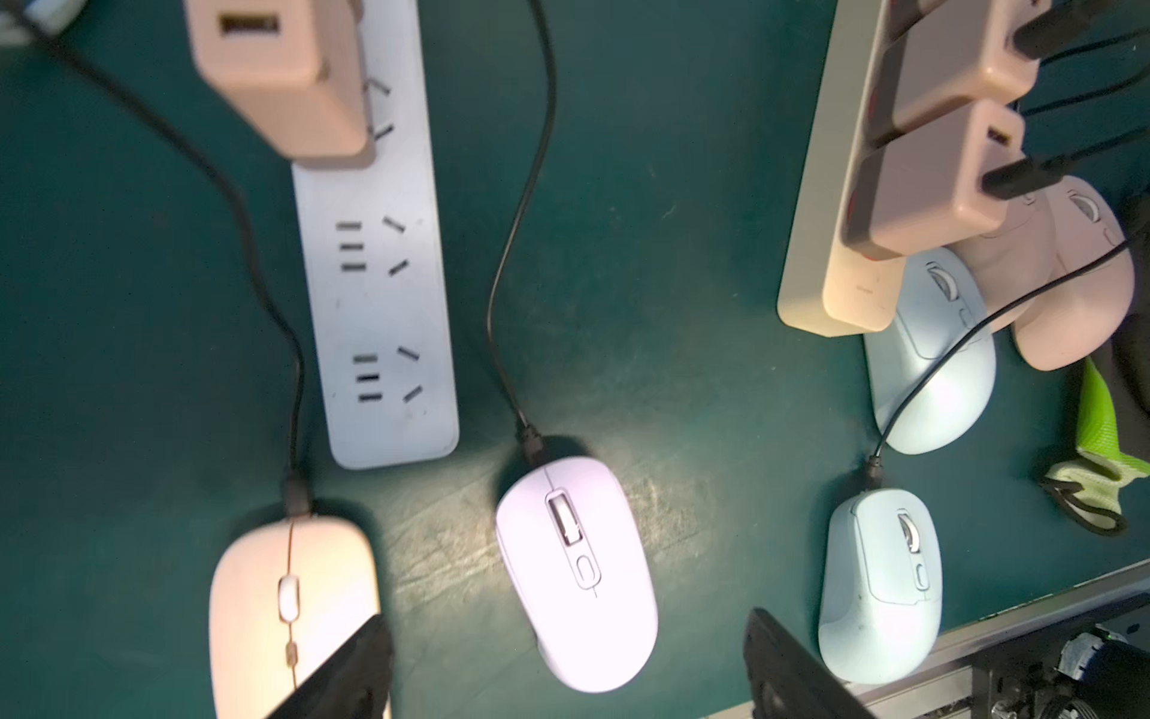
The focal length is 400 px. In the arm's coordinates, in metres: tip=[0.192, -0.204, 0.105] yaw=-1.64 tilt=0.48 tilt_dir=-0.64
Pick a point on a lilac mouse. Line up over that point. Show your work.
Lilac mouse: at (578, 573)
Where the gripper would land: (520, 508)
Offset right in the image: about 0.023 m
Offset up in the image: about -0.023 m
Image right, in the arm's axes = (cos(yaw), sin(yaw)) = (cos(-1.64), sin(-1.64)) = (-0.069, -0.998)
Image up, in the arm's axes = (-sin(yaw), cos(yaw)) = (0.998, -0.069)
Move = offset right * image right + offset up * image up = 0.023 * (-0.069, -0.998) + (-0.023) * (0.998, -0.069) = (-0.025, -0.021) m
New position = tip + move = (0.192, -0.204) + (-0.025, -0.021) = (0.167, -0.225) m
Distance to move = sqrt((-0.025)^2 + (-0.021)^2) = 0.033 m
Lined up to begin with (within 0.02 m)? 0.033 >= 0.02, so no
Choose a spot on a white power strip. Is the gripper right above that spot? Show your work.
White power strip: at (379, 312)
Where the gripper would land: (520, 508)
Offset right in the image: about -0.049 m
Offset up in the image: about 0.074 m
Image right, in the arm's axes = (cos(yaw), sin(yaw)) = (cos(-1.64), sin(-1.64)) = (-0.069, -0.998)
Image up, in the arm's axes = (-sin(yaw), cos(yaw)) = (0.998, -0.069)
Move = offset right * image right + offset up * image up = -0.049 * (-0.069, -0.998) + 0.074 * (0.998, -0.069) = (0.077, 0.044) m
New position = tip + move = (0.192, -0.204) + (0.077, 0.044) = (0.269, -0.160) m
Distance to move = sqrt(0.077^2 + 0.044^2) = 0.089 m
Lined up (within 0.02 m)? 0.089 >= 0.02, so no
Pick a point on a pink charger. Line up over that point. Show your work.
Pink charger: at (280, 68)
Where the gripper would land: (520, 508)
Offset right in the image: about -0.059 m
Offset up in the image: about 0.119 m
Image right, in the arm's axes = (cos(yaw), sin(yaw)) = (cos(-1.64), sin(-1.64)) = (-0.069, -0.998)
Image up, in the arm's axes = (-sin(yaw), cos(yaw)) = (0.998, -0.069)
Move = offset right * image right + offset up * image up = -0.059 * (-0.069, -0.998) + 0.119 * (0.998, -0.069) = (0.123, 0.051) m
New position = tip + move = (0.192, -0.204) + (0.123, 0.051) = (0.315, -0.153) m
Distance to move = sqrt(0.123^2 + 0.051^2) = 0.133 m
Lined up to begin with (within 0.02 m)? 0.133 >= 0.02, so no
